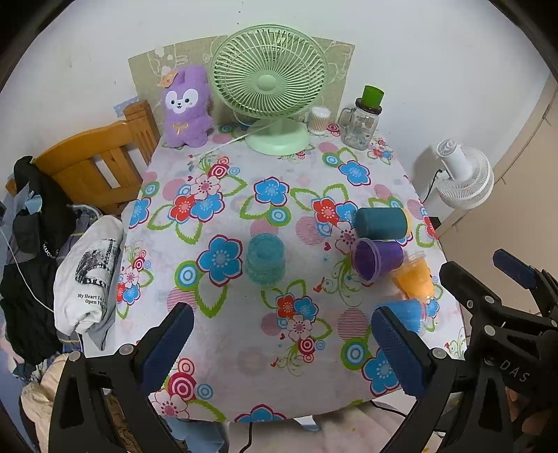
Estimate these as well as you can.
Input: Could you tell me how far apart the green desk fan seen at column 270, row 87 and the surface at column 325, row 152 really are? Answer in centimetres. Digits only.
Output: 26.1
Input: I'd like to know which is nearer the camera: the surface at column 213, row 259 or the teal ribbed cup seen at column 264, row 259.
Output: teal ribbed cup seen at column 264, row 259
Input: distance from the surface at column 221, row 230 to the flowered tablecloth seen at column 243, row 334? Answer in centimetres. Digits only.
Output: 19.5
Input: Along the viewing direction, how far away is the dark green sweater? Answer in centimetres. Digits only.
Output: not in the image
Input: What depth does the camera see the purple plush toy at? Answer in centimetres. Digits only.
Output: 41.1
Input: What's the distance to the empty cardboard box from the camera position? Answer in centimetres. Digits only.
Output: not in view
